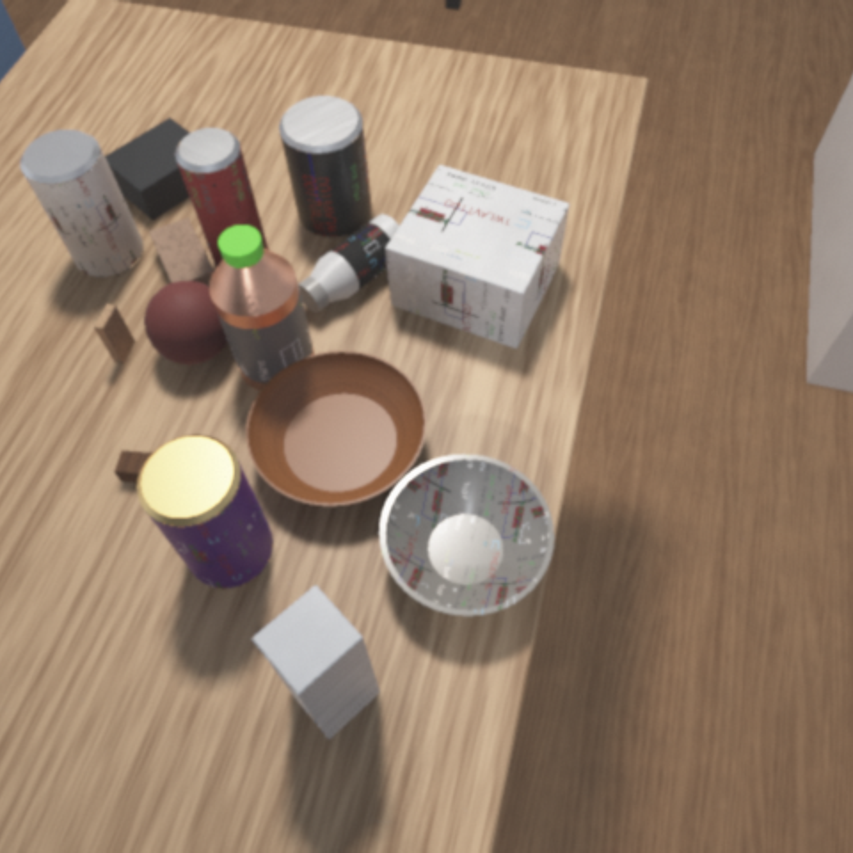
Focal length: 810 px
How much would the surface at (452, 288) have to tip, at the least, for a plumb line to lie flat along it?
0 deg

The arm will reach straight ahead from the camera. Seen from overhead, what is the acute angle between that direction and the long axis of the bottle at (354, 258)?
47 deg

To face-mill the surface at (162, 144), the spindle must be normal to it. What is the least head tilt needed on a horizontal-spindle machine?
90 deg

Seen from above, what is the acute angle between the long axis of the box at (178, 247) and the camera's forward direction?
24 deg

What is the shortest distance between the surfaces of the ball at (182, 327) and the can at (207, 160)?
46 mm

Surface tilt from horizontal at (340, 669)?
89 deg

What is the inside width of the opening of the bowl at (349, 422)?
139 mm

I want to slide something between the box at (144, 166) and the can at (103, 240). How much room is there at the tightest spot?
21 mm

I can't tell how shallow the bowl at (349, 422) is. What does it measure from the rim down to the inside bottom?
27 mm

